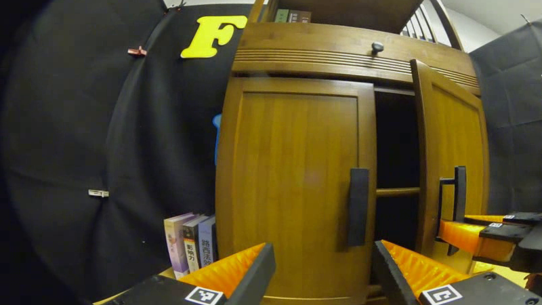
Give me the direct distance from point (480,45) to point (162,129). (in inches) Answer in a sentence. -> Measured in 3D, the distance from point (480,45) to point (162,129) is 110.0 in.
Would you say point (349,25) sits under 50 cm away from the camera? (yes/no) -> No.
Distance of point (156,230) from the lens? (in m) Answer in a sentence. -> Looking through the camera, point (156,230) is about 0.781 m away.
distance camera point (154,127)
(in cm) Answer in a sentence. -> The estimated depth of point (154,127) from the camera is 83.3 cm.
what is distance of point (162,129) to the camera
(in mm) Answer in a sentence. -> Point (162,129) is at a depth of 840 mm.
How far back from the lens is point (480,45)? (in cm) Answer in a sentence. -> Relative to the camera, point (480,45) sits at a depth of 115.2 cm.
